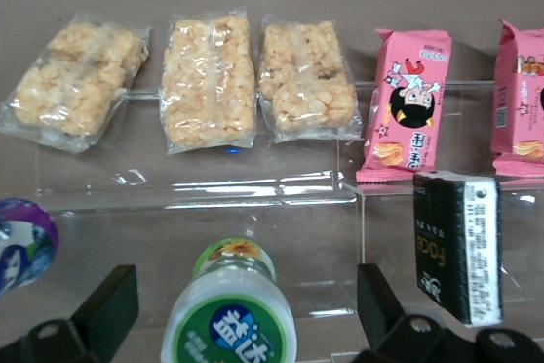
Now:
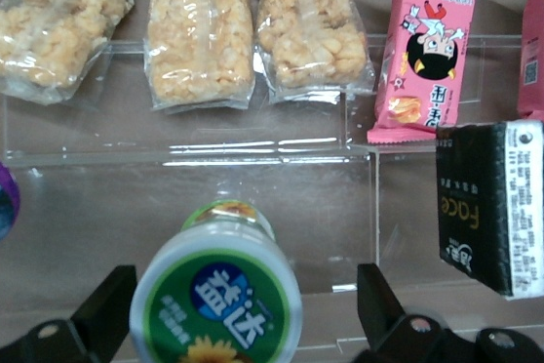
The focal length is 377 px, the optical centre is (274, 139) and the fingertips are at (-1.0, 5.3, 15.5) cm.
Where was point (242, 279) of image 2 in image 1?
[249, 317]
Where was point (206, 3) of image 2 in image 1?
[213, 57]
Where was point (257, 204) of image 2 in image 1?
[260, 238]
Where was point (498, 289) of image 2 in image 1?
[460, 318]
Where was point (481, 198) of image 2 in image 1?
[446, 242]
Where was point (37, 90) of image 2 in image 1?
[67, 139]
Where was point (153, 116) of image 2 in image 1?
[167, 158]
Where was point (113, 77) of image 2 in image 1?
[130, 120]
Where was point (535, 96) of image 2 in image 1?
[505, 138]
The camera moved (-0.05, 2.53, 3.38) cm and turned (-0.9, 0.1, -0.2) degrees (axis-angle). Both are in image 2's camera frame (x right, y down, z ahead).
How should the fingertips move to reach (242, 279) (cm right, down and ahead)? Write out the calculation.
Same point in image 1: (249, 317)
Lens distortion: small
Without the rotation = (249, 317) rotated by (0.9, -0.1, 0.2) degrees = (248, 310)
Parallax in y = 310 - 279 = 31 px
Pixels from centre = 310 - 139 = 171 px
Depth = (focal length * move down - pixels from centre * move ahead) / parallax = (377 * 2.53 - 171 * 3.38) / 31 = (953.81 - 577.98) / 31 = 375.83 / 31 = 12.1 cm
Right of the camera = (x - centre x) * depth / focal length = (242 - 274) * 12.1 / 377 = -1.0 cm
Down from the camera = (y - centre y) * depth / focal length = (279 - 139) * 12.1 / 377 = 4.5 cm
Offset = (right, down, depth) - fingertips = (-1.0, 4.5, 12.1) - (-1.0, 5.3, 15.5) = (0.0, -0.8, -3.4) cm
If I closed now, would that point be between the fingertips? maybe
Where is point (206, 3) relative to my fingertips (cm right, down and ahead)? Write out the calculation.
Same point in image 1: (213, 57)
Lens distortion: small
Without the rotation = (213, 57) rotated by (0.9, -0.1, 0.2) degrees = (212, 51)
Parallax in y = 51 - 3 = 48 px
Pixels from centre = 51 - 139 = -88 px
Depth = (focal length * move down - pixels from centre * move ahead) / parallax = (377 * 2.53 - (-88) * 3.38) / 48 = (953.81 - (-297.44)) / 48 = 1251.25 / 48 = 26.1 cm
Right of the camera = (x - centre x) * depth / focal length = (206 - 274) * 26.1 / 377 = -4.7 cm
Down from the camera = (y - centre y) * depth / focal length = (3 - 139) * 26.1 / 377 = -9.4 cm
Offset = (right, down, depth) - fingertips = (-4.7, -9.4, 26.1) - (-1.0, 5.3, 15.5) = (-3.7, -14.7, 10.6) cm
If I closed now, would that point be between the fingertips? no
